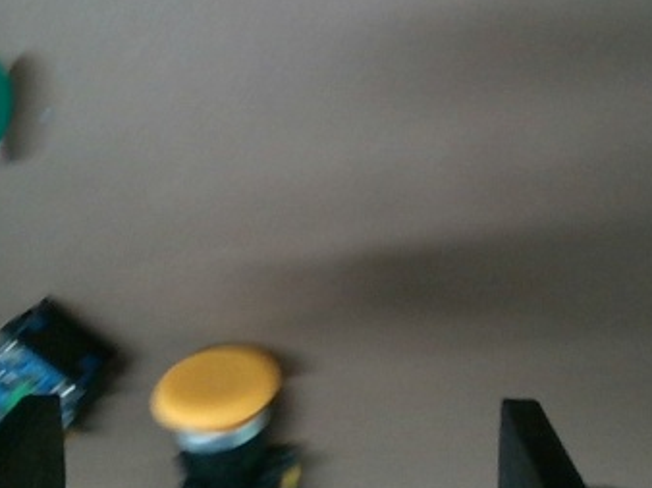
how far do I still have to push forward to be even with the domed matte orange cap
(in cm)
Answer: 7.0
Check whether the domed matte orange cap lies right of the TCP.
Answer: No
